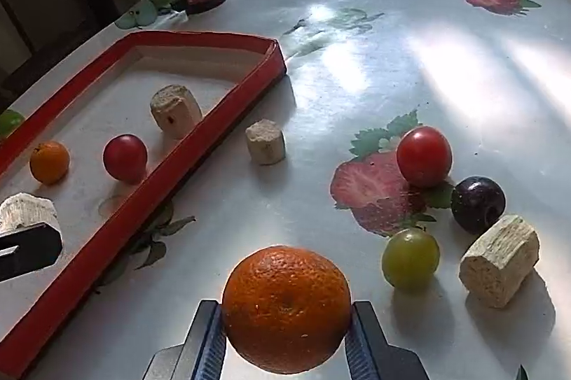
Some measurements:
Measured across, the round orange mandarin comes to 3.5 cm.
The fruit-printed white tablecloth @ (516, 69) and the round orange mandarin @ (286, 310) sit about 26.6 cm from each other.
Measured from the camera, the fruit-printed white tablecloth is 27.1 cm away.
